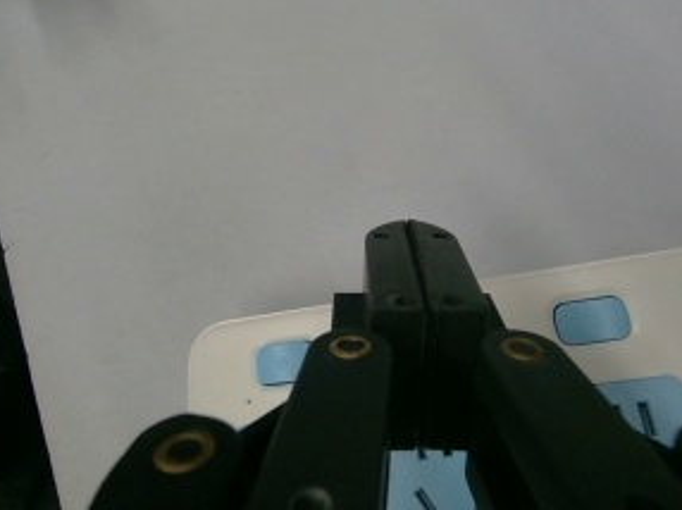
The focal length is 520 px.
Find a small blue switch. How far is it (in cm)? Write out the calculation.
Location: (590, 320)
Edges: (557, 326), (628, 315)
Size in pixels = sqrt((628 - 557)^2 + (326 - 315)^2) = 72 px
Actual size ≈ 1.8 cm
Depth = focal length * actual size / size in pixels = 520 * 1.8 / 72 = 13.0 cm
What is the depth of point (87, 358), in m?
0.201
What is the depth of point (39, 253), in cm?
22.4
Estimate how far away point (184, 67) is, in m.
0.238
